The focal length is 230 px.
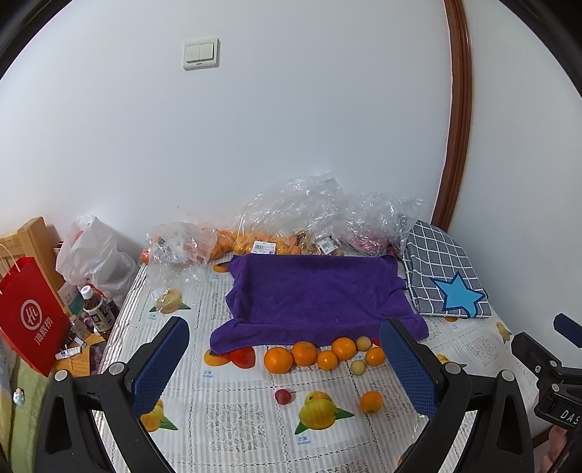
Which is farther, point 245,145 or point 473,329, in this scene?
point 245,145

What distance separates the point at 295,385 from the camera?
0.290 metres

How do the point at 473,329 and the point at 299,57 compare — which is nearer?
the point at 473,329

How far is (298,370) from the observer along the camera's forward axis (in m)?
0.316

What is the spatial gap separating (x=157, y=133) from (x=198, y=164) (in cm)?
14.9

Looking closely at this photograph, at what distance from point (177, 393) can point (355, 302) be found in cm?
37.1

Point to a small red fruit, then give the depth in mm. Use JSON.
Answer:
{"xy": [283, 396], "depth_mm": 260}

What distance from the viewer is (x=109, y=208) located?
0.546m

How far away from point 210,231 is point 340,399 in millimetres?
475

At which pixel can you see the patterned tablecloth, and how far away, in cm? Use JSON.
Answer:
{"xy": [251, 424], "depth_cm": 22.6}

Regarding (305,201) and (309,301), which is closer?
(309,301)

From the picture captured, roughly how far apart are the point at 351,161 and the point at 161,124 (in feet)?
1.747

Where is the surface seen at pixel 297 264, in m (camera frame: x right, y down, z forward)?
(0.015, 0.063, 0.527)

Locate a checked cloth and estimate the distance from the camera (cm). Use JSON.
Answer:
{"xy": [439, 263], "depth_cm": 53.2}

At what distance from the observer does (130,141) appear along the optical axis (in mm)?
477

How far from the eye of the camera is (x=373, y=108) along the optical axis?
559 millimetres

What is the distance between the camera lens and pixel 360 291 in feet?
1.577

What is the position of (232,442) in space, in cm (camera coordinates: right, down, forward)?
(-7.3, 26.2, 20.1)

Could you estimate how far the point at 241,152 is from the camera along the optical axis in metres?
0.563

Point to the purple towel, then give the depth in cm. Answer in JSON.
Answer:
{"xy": [315, 293], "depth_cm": 46.9}

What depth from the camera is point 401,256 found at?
556mm
